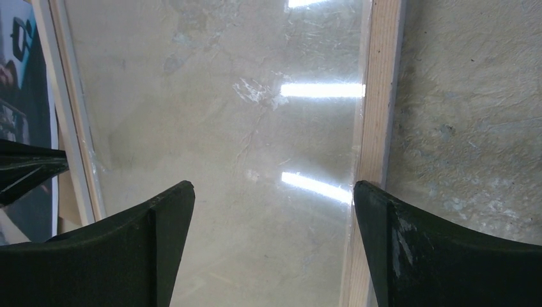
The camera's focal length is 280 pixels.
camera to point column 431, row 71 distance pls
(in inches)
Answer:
5.5
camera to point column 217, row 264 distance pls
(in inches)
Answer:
10.2
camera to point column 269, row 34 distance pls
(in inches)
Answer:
7.0
